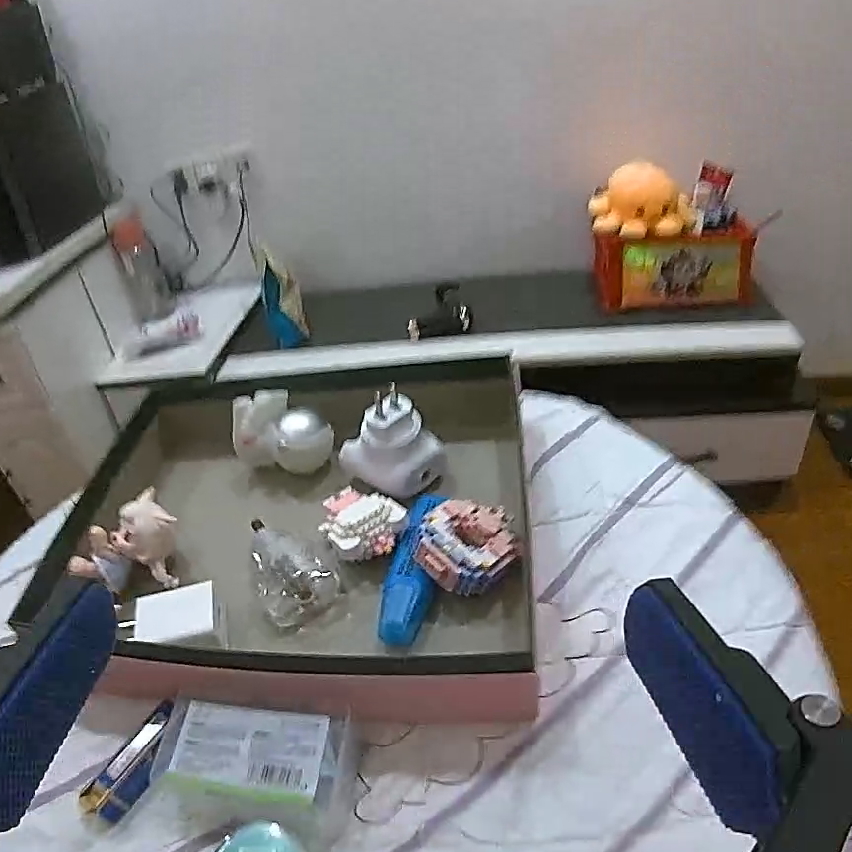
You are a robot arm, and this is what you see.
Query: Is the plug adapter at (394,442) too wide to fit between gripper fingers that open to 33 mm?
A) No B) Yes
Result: B
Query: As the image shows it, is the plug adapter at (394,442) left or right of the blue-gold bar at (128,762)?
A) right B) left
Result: A
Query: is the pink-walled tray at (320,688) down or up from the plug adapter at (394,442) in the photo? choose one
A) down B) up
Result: A
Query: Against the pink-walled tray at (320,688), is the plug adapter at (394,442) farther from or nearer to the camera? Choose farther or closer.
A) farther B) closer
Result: A
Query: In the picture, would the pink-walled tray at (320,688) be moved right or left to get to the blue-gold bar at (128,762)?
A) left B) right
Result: A
